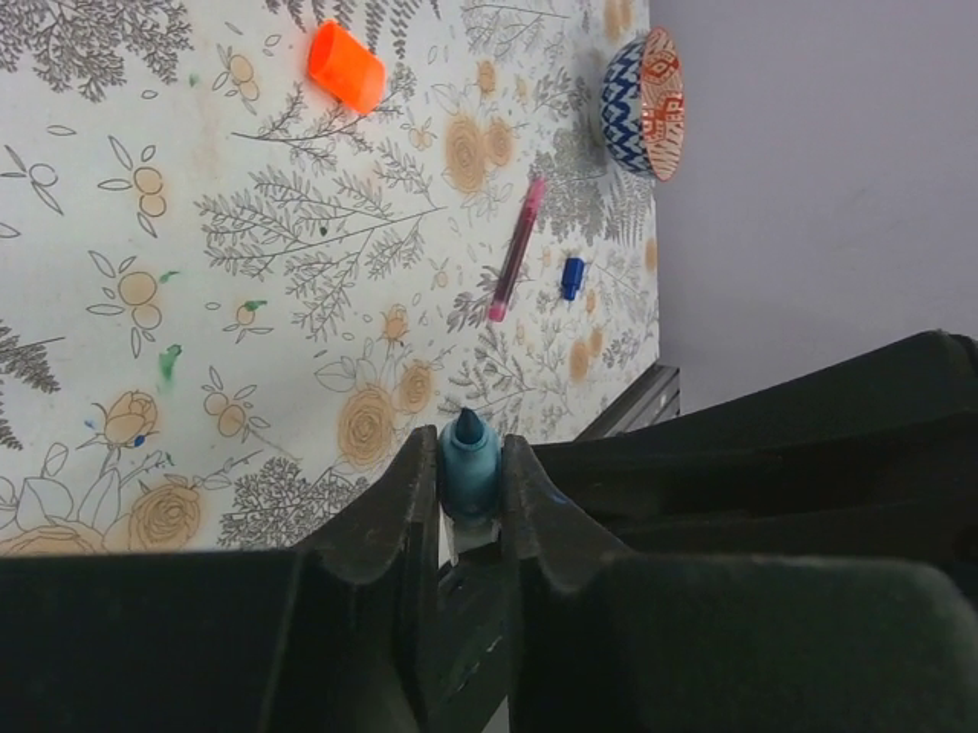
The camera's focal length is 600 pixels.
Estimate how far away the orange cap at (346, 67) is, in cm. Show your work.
Actual size ~ 2.7 cm
Endpoints: (326, 92), (365, 46)
Apparent size = sqrt((365 - 326)**2 + (92 - 46)**2) = 60 px
Distance = focal length * actual size / apparent size = 600 * 2.7 / 60 = 27.0 cm
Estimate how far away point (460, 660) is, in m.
0.387
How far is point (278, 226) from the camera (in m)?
0.246
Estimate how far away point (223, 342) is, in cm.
22.9
